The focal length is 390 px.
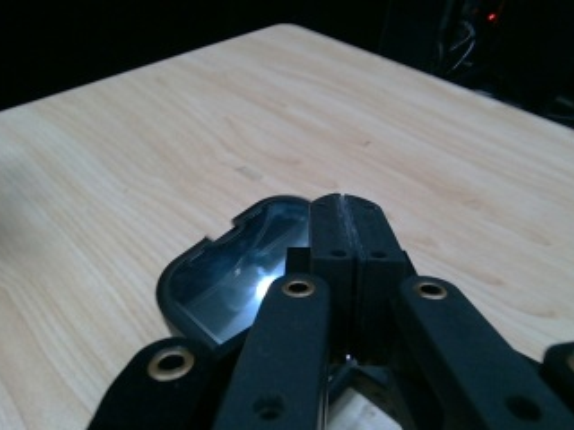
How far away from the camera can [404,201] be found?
294mm

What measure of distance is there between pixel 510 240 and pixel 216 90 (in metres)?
0.317

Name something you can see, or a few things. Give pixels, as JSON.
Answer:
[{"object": "dark glossy lid", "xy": [230, 269]}]

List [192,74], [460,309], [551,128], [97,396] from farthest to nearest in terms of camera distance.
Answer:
1. [192,74]
2. [551,128]
3. [97,396]
4. [460,309]

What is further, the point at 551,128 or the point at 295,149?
the point at 551,128

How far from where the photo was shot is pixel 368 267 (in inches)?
3.11

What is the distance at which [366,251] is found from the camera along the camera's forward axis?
82 millimetres

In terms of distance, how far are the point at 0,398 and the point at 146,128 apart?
239 mm

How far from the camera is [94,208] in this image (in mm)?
288

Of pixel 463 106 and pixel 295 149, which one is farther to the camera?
pixel 463 106

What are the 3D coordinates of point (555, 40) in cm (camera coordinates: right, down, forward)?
(91.5, -59.8, 126.8)

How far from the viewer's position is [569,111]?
1.597 meters

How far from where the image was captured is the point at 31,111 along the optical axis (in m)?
0.383

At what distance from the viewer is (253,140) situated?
35.2cm

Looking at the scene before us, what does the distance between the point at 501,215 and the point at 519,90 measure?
58.75 inches

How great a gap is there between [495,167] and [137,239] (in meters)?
0.292

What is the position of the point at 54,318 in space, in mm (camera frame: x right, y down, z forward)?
(-130, 58, 225)

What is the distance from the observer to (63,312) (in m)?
0.227
